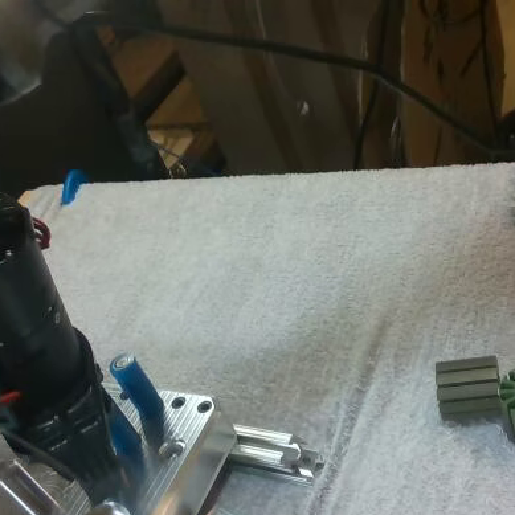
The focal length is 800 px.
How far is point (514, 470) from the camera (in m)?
0.51
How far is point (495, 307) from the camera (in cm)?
61.2
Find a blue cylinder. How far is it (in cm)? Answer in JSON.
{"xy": [125, 367], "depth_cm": 52.7}
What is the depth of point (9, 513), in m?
0.53
